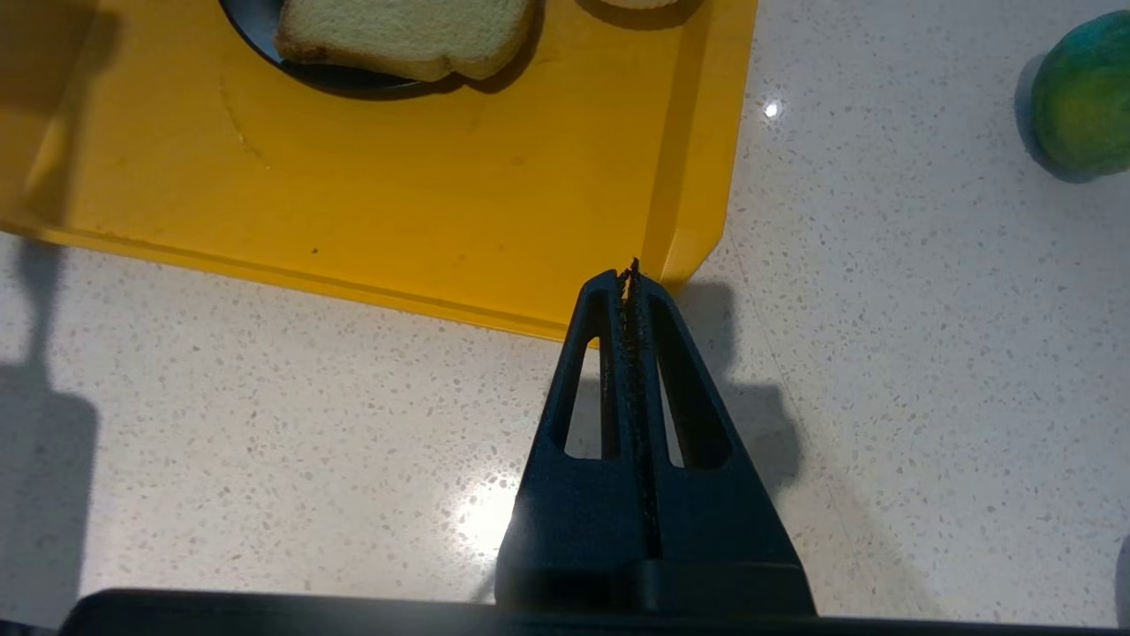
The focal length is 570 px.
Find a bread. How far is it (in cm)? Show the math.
Location: (410, 38)
Edge pixels: (274, 40), (523, 40)
Span in the image = 523 - 274 = 249 px
Real span ≈ 13.8 cm
Depth = focal length * real span / span in the image = 570 * 13.8 / 249 = 31.6 cm
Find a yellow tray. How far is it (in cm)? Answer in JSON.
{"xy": [445, 204], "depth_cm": 32.2}
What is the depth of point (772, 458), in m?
0.295
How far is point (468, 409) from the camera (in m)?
0.301
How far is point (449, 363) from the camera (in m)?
0.305
